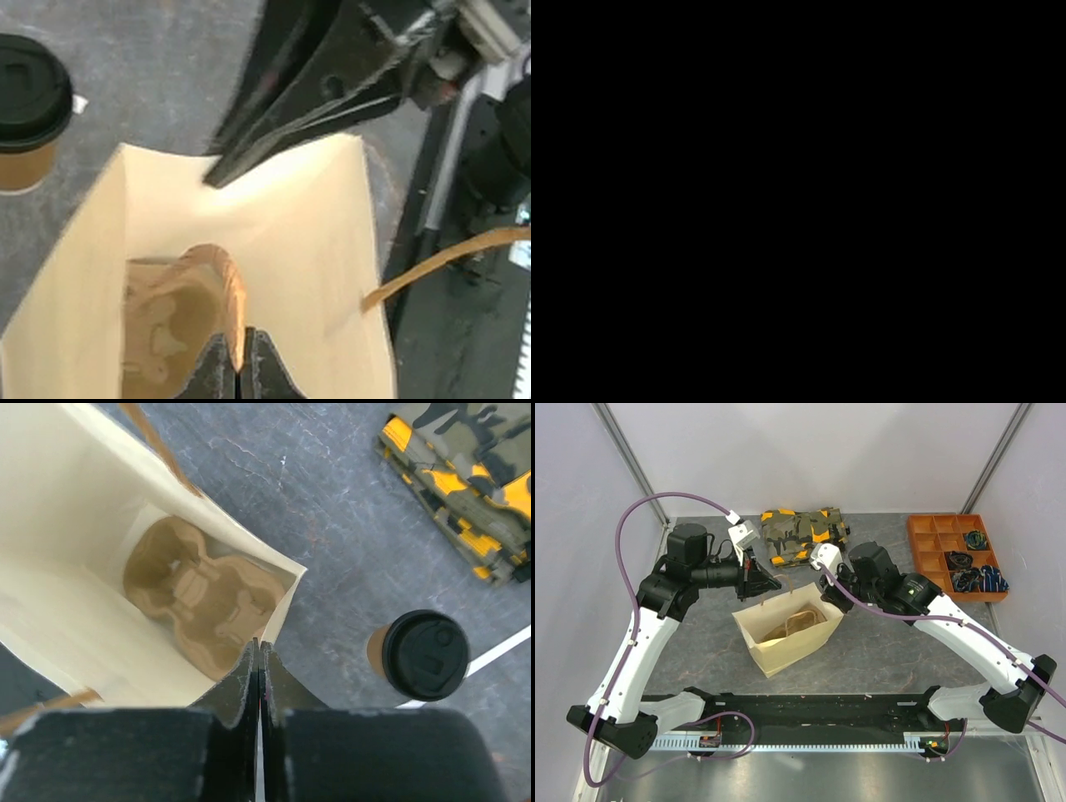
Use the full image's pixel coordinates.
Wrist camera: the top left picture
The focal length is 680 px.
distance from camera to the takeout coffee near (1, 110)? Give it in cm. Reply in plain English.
The takeout coffee near (1, 110) sits 42.3 cm from the camera.
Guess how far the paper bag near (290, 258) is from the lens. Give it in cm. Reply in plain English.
The paper bag near (290, 258) sits 30.7 cm from the camera.
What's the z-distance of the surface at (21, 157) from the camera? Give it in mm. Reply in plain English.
Seen from the camera, the surface at (21, 157) lies at a depth of 445 mm.
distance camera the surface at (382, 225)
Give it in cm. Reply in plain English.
From the viewpoint of this photo, the surface at (382, 225) is 60.3 cm away.
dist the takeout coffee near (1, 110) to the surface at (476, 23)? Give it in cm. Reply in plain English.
The takeout coffee near (1, 110) and the surface at (476, 23) are 32.9 cm apart.
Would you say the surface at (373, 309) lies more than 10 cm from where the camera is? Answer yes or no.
yes
